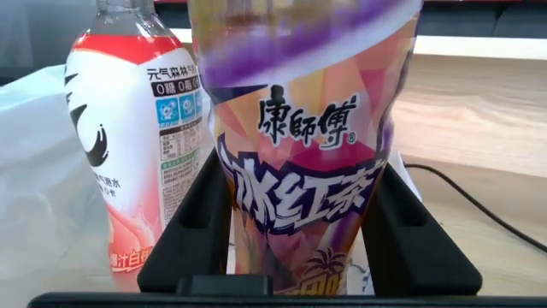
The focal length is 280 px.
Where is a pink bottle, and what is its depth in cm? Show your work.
Location: (128, 162)
Opposite edges: (81, 144), (201, 112)
Size in pixels = sqrt((201 - 81)^2 + (144 - 112)^2) = 124 px
Real size: about 6.3 cm
Depth = focal length * real size / size in pixels = 280 * 6.3 / 124 = 14.2 cm
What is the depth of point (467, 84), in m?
0.387
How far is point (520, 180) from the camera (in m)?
0.385
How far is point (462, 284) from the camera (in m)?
0.064
